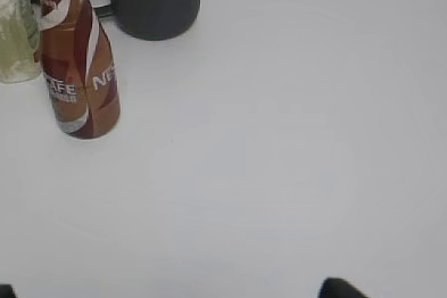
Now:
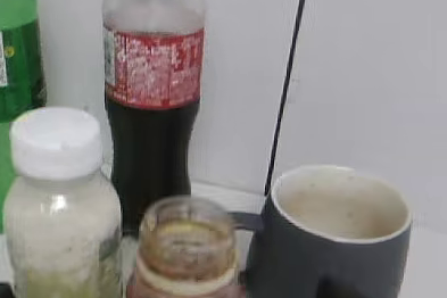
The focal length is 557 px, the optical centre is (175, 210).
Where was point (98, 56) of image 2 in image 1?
out of view
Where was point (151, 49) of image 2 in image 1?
out of view
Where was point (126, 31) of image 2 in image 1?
out of view
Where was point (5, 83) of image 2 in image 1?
out of view
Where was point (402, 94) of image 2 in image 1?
out of view
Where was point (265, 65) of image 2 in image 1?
out of view
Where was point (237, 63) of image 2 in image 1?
out of view
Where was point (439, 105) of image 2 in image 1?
out of view
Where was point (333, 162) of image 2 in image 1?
out of view
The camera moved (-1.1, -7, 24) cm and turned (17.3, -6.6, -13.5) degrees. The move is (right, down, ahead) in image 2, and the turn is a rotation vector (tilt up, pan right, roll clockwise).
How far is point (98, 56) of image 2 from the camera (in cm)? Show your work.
In image 1: out of view, so can't triangulate
Estimated depth: about 43.1 cm
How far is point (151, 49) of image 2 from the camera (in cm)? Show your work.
In image 1: out of view, so can't triangulate
Estimated depth: about 31.0 cm
